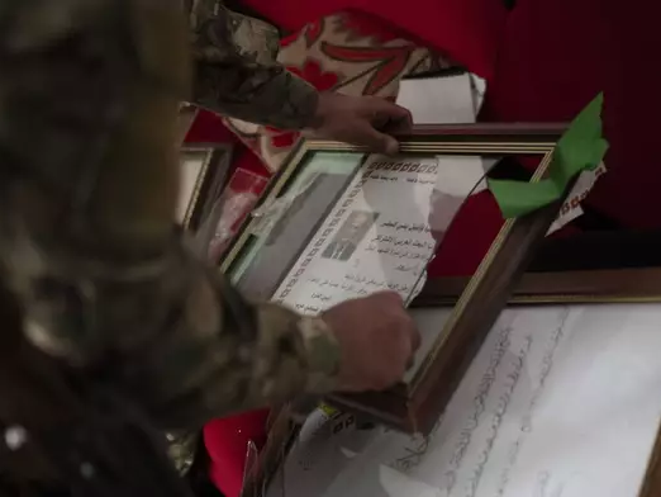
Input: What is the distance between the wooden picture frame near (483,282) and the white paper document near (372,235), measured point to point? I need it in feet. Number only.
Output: 0.7
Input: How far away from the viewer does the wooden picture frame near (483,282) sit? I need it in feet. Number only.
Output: 4.3
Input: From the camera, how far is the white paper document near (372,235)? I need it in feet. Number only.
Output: 4.8
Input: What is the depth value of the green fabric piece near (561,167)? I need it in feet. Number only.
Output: 4.3
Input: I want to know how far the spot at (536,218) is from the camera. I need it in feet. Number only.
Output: 4.3
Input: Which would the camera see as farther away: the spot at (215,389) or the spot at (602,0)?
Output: spot at (602,0)
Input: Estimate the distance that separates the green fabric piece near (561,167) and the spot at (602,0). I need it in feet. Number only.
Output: 1.4
